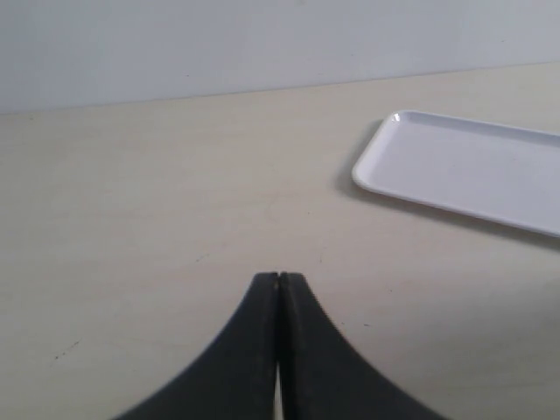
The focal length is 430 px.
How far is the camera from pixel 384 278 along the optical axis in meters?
0.349

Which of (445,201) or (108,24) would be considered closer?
(445,201)

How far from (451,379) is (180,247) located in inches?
9.35

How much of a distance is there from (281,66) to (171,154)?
23.7cm

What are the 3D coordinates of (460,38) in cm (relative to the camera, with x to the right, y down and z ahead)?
(28.4, -23.7, 67.7)

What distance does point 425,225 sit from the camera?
40.0 centimetres

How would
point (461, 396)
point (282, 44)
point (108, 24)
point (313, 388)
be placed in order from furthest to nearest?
point (282, 44) > point (108, 24) > point (461, 396) > point (313, 388)

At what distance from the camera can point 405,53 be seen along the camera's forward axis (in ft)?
2.221

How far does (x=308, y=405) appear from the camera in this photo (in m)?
0.061

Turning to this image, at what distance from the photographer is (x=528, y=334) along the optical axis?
30.3 cm

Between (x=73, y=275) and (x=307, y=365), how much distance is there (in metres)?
0.344

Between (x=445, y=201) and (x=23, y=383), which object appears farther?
(x=445, y=201)

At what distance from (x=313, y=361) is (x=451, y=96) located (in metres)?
0.628

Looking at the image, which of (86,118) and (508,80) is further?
(508,80)

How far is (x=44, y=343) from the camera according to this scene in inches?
12.35

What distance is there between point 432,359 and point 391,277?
2.89 inches

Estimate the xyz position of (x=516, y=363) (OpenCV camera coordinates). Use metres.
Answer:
(0.156, 0.114, 0.285)

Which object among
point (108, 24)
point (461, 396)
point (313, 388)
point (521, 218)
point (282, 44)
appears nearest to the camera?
point (313, 388)

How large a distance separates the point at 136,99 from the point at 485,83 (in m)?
0.527

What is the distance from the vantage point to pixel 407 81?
0.680 m

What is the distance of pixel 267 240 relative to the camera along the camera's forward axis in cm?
39.0

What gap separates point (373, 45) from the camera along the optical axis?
0.660 metres

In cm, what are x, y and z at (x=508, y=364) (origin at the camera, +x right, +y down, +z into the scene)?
(15.1, 11.4, 28.5)
